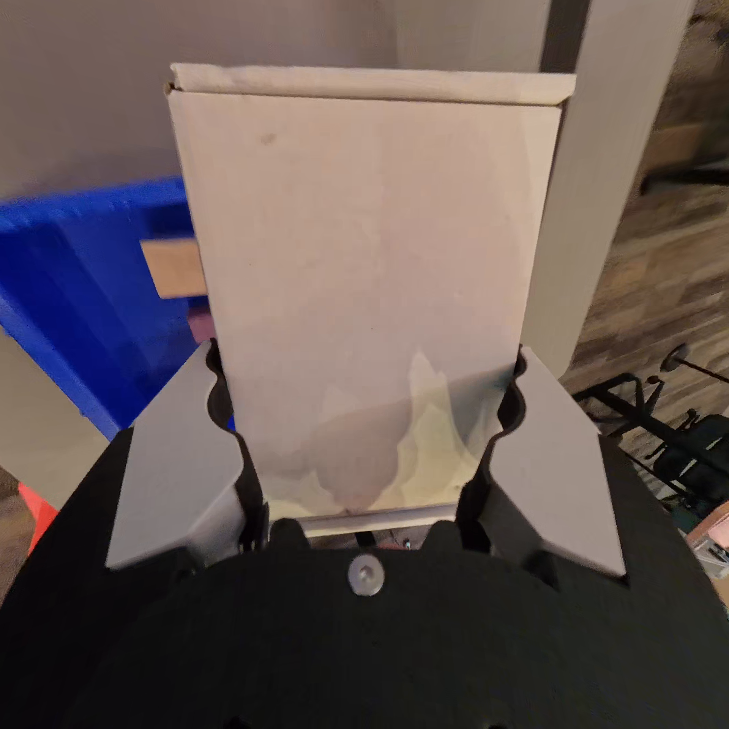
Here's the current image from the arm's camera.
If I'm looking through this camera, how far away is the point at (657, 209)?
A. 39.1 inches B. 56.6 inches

B. 56.6 inches

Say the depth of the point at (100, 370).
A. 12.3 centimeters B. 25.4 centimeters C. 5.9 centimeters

B. 25.4 centimeters

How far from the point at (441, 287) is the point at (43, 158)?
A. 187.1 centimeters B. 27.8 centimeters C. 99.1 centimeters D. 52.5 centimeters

B. 27.8 centimeters

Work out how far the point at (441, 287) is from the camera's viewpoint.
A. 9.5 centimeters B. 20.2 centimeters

A. 9.5 centimeters

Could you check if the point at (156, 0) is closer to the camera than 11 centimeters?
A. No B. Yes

A. No

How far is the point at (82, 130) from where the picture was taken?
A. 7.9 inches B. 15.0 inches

A. 7.9 inches

